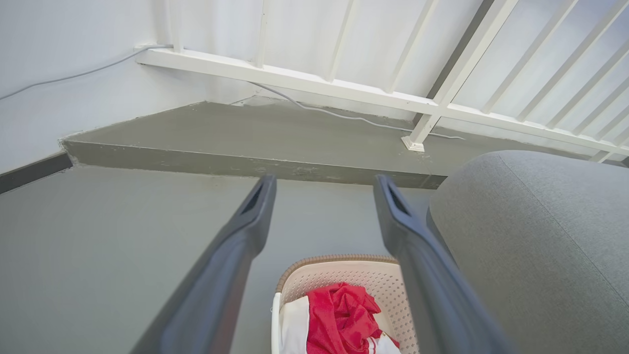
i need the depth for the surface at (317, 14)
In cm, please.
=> 75.6
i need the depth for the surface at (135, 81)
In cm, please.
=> 56.7
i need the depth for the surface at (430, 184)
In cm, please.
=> 83.6
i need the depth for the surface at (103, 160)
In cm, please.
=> 57.3
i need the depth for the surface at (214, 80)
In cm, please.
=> 74.4
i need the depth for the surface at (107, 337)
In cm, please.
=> 37.8
